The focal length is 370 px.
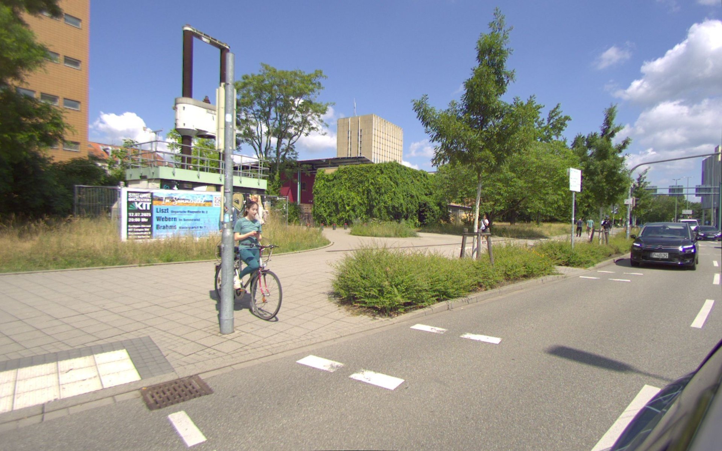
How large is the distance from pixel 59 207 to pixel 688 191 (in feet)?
255

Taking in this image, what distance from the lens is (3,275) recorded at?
7.36 m

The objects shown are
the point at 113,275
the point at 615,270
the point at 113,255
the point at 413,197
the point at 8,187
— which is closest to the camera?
the point at 113,275

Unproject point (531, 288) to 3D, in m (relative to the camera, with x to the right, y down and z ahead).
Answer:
(3.94, 1.46, 8.37)

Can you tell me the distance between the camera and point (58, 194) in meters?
17.3

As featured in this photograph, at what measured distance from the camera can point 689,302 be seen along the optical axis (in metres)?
6.97

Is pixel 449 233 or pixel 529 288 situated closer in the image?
pixel 529 288

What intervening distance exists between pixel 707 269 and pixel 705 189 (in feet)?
205

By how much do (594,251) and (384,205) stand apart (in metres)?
20.2

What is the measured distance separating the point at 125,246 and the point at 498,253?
386 inches

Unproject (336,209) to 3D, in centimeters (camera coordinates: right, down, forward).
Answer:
(-188, -107, 3586)

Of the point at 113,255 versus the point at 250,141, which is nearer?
the point at 113,255

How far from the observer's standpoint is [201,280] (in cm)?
783

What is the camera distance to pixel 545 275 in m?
9.59

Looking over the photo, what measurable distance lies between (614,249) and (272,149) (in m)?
36.0

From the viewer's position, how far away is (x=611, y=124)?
17.1 m

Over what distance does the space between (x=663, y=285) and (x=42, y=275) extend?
13.8 m

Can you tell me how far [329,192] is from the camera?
36.0 metres

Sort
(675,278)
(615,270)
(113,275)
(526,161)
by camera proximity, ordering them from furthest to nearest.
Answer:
(526,161)
(615,270)
(675,278)
(113,275)

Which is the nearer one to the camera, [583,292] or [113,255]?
[583,292]

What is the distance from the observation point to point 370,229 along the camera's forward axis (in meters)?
23.6

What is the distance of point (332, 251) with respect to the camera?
1324cm

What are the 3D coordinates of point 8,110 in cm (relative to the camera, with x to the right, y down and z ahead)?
(-971, -299, 1042)
